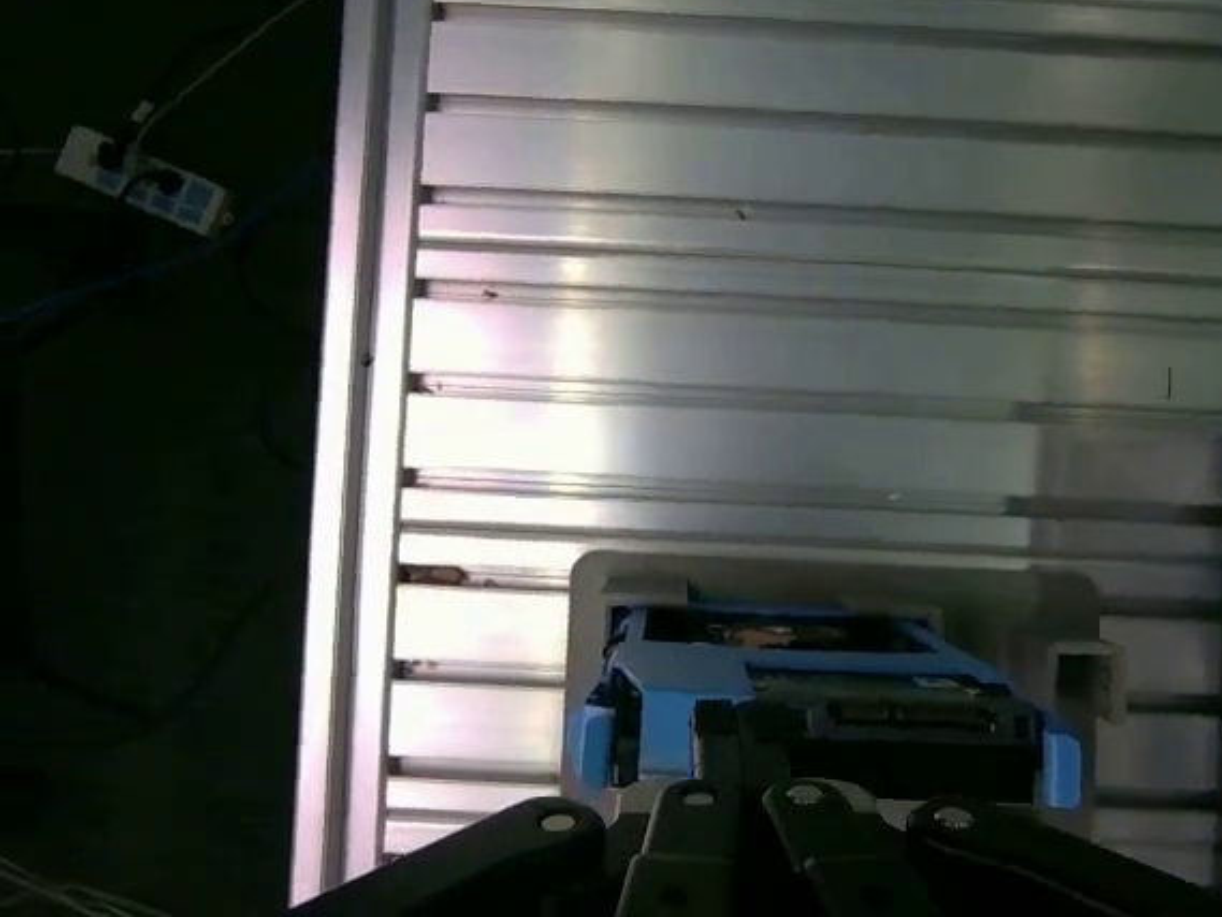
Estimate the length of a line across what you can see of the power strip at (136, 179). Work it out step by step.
True size: about 24.4 cm
Endpoints: (65, 148), (228, 219)
Apparent size = sqrt((228 - 65)^2 + (219 - 148)^2) = 178 px
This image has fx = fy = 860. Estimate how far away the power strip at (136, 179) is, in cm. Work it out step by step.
Depth = focal length * true size / apparent size = 860 * 24.4 / 178 = 117.9 cm
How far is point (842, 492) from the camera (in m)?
0.36
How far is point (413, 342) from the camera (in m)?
0.36
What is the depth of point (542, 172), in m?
0.36
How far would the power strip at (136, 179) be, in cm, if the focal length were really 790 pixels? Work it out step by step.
Depth = focal length * true size / apparent size = 790 * 24.4 / 178 = 108.3 cm
